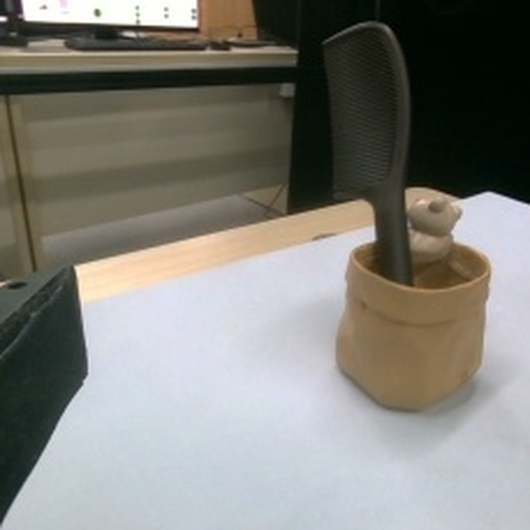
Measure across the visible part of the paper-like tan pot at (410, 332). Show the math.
Physical size ≈ 7.3 cm
Opposite edges: (343, 318), (481, 331)
Size in pixels = √((481 − 343)² + (331 − 318)²) = 139 px
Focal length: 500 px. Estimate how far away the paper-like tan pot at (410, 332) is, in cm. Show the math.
Distance = focal length × physical size / size in pixels = 500 × 7.3 / 139 = 26.3 cm
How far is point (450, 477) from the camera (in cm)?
23.6
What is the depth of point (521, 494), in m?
0.230
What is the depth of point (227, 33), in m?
2.014
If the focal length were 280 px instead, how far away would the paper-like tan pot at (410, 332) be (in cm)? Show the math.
Distance = focal length × physical size / size in pixels = 280 × 7.3 / 139 = 14.7 cm
